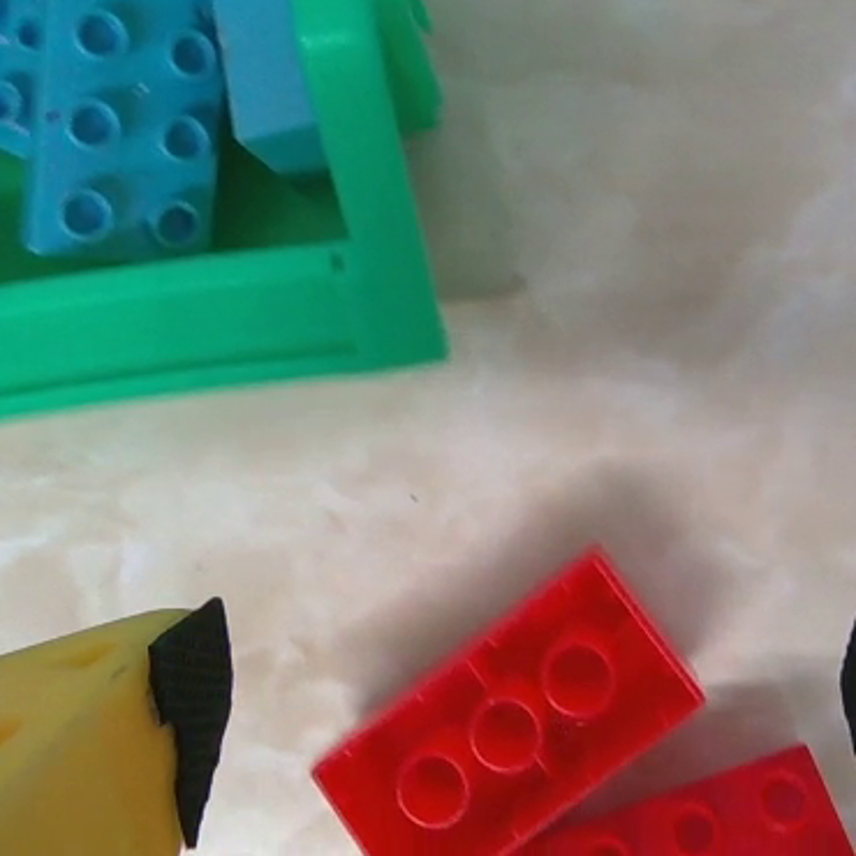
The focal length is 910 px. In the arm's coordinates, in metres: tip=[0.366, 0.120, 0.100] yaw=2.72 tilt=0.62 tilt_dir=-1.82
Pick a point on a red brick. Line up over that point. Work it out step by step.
Red brick: pixel (510, 718)
Where the gripper would land: (577, 574)
Gap right in the image ≈ -0.012 m
Gap up in the image ≈ -0.025 m
Image right, in the arm's axes = (cos(yaw), sin(yaw)) = (cos(2.72), sin(2.72)) = (-0.912, 0.409)
Image up, in the arm's axes = (-sin(yaw), cos(yaw)) = (-0.409, -0.912)
Move = gap right × image right + gap up × image up = -0.012 × (-0.912, 0.409) + (-0.025) × (-0.409, -0.912) = (0.021, 0.018) m
New position = tip + move = (0.366, 0.120) + (0.021, 0.018) = (0.387, 0.138) m
Distance to move = √(0.021² + 0.018²) = 0.028 m
Lined up before moving (within 0.02 m)? 0.028 ≥ 0.02, so no
